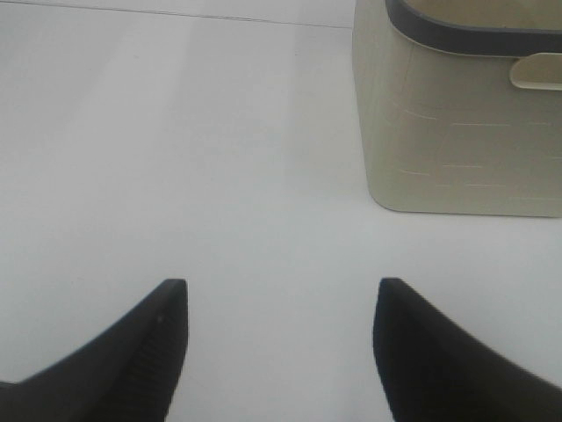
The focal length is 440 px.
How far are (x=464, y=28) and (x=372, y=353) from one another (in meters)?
0.26

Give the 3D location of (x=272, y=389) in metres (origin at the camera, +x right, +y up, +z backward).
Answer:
(-0.007, -0.152, -0.348)

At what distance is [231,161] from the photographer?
0.50m

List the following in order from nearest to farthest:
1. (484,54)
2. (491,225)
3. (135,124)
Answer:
(484,54) < (491,225) < (135,124)

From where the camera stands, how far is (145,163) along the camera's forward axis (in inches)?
19.61

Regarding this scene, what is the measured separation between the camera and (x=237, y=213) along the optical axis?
457 mm

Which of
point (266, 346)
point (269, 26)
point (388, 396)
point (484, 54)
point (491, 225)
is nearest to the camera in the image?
point (388, 396)

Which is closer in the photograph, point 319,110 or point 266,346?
point 266,346

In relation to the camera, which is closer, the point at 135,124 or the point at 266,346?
the point at 266,346

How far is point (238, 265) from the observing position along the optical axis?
1.373ft

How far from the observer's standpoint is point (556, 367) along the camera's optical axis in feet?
1.18

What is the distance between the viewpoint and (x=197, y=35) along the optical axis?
661 millimetres

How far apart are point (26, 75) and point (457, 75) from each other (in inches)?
21.52

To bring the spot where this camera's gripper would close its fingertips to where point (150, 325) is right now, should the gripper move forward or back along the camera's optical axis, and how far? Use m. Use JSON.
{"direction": "back", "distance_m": 0.030}

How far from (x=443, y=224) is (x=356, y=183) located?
0.10m

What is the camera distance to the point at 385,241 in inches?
17.21

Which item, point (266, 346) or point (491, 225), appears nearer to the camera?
point (266, 346)

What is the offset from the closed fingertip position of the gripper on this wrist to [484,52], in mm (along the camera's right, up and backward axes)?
(137, 128, -179)

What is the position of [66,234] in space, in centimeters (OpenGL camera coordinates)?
(-21.3, -3.8, -43.9)

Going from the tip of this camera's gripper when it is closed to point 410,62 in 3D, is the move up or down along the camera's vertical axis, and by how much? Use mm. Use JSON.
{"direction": "up", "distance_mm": 129}

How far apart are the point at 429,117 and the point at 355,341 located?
195mm

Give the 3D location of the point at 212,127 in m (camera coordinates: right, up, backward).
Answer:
(-0.084, 0.083, -0.536)

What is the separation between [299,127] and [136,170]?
0.652ft

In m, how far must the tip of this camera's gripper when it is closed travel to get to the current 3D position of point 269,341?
0.27

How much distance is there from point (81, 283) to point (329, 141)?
1.004 feet

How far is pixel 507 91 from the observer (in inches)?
12.92

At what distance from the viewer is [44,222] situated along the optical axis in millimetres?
448
